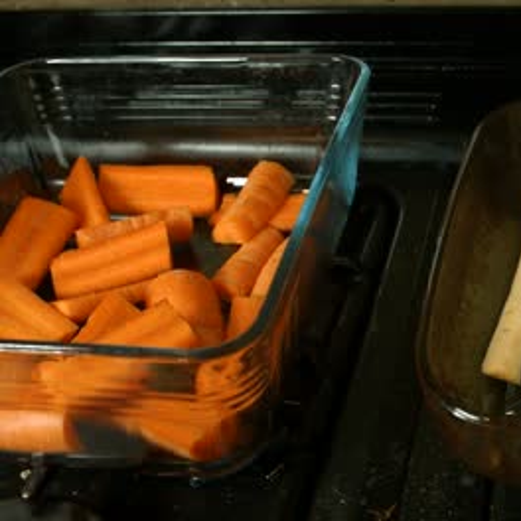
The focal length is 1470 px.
The range from the camera to the chopped carrot piece at (113,261) is 34 in.
The range from the camera to pixel (113,117) is 38 in.
The range from the camera to pixel (314,44) is 39 in.
The range from the camera to pixel (407,253) is 36 in.
